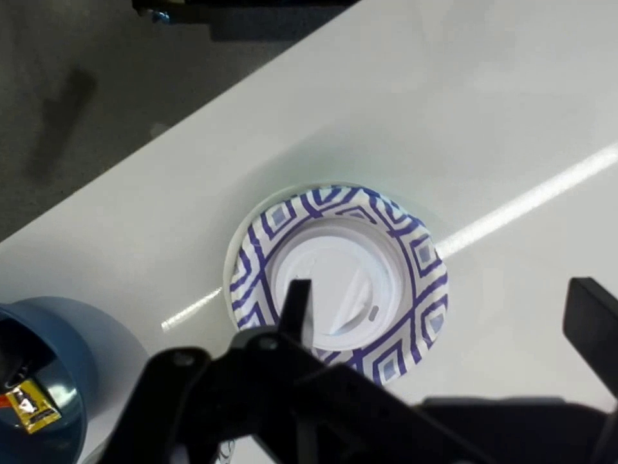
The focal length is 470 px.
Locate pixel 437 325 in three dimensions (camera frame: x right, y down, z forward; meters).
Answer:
(0.091, 0.066, 0.326)

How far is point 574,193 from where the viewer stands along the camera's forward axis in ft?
1.177

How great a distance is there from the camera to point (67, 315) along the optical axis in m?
0.441

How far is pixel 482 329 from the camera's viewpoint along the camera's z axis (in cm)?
39.5

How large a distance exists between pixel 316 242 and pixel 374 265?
1.71 inches

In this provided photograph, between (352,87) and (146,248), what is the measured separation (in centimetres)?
21.9

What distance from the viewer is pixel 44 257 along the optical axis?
0.434 meters

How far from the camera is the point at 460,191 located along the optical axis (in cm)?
37.1

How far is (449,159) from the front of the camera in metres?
0.367

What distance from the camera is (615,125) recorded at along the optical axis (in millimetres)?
345

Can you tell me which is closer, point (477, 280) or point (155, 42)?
point (477, 280)

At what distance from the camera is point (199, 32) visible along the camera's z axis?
1244 millimetres

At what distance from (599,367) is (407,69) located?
282 millimetres

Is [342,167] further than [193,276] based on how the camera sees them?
No

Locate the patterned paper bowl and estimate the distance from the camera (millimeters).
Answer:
(430, 278), 324 millimeters

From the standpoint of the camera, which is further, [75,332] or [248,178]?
[75,332]

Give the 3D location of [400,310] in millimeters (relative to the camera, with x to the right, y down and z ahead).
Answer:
(66, 57, 337)

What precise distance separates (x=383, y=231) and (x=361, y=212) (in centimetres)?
2.1
